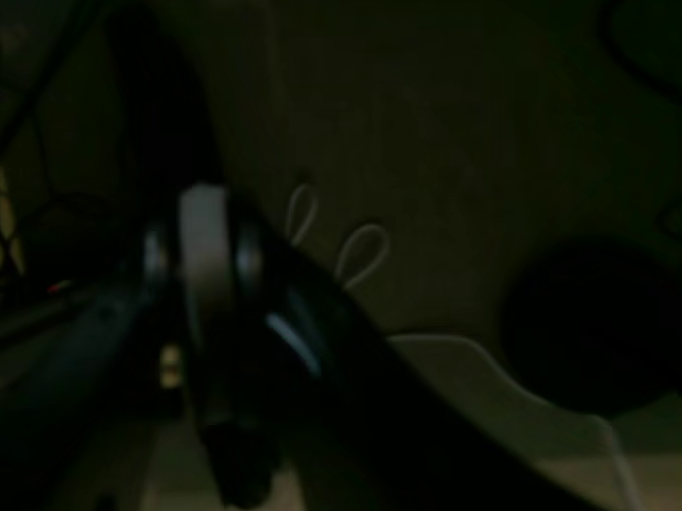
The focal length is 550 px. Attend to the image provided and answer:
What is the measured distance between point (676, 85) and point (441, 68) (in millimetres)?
117

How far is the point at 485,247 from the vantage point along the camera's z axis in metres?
0.34

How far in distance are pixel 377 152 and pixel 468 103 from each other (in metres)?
0.06

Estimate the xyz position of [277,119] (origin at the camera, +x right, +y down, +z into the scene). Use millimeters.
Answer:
(-39, -81, 333)

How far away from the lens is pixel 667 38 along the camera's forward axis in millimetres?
326

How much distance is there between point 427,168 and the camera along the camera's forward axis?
0.33m

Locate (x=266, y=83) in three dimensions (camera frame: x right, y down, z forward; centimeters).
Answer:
(-4.6, -10.2, 33.1)

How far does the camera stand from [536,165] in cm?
33.4

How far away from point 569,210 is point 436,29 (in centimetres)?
12.3

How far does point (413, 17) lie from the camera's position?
0.33 m

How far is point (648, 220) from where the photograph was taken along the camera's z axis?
33.6 centimetres

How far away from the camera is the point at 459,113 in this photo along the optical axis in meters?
0.33

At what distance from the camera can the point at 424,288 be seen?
1.117 feet

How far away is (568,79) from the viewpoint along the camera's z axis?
0.33 meters

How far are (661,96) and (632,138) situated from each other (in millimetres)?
24

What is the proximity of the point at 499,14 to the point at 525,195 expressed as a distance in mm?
98

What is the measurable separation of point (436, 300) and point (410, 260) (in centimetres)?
2.8

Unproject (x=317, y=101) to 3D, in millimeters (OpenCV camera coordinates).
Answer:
(-15, -90, 331)
